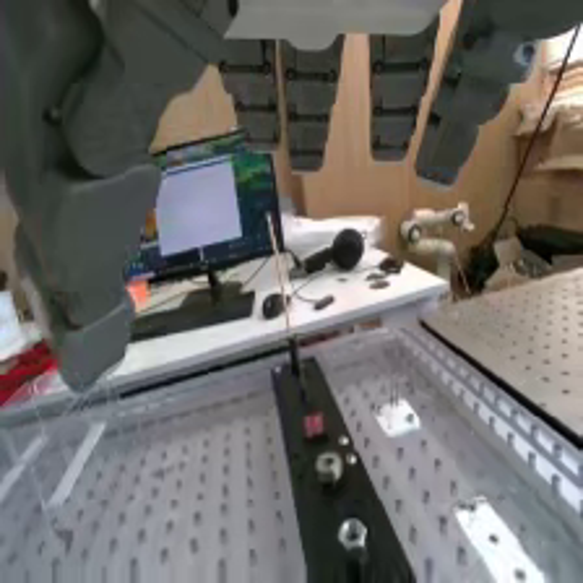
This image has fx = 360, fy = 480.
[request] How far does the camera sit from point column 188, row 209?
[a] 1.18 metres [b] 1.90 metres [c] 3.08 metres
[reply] [a]
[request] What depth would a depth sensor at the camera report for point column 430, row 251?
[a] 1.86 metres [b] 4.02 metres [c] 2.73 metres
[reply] [c]
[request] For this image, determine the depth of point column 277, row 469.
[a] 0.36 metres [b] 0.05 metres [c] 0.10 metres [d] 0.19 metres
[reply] [a]
